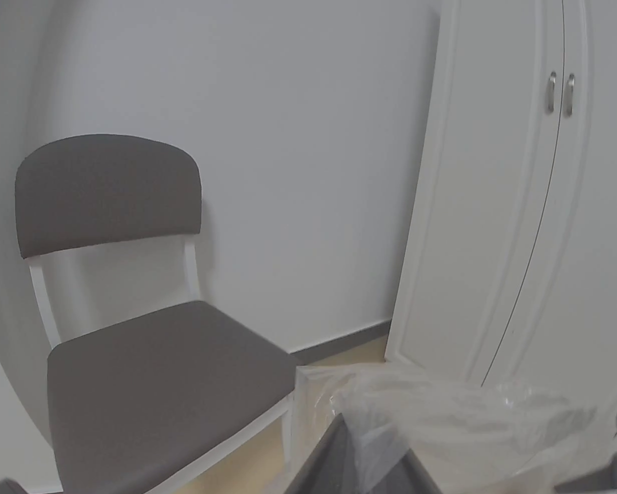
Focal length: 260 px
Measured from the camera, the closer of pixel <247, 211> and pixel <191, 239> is pixel <191, 239>.
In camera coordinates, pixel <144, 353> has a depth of 403 mm.
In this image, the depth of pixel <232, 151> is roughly 693 mm.
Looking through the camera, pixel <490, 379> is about 555 mm away.
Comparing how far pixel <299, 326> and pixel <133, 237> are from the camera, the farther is pixel <299, 326>.
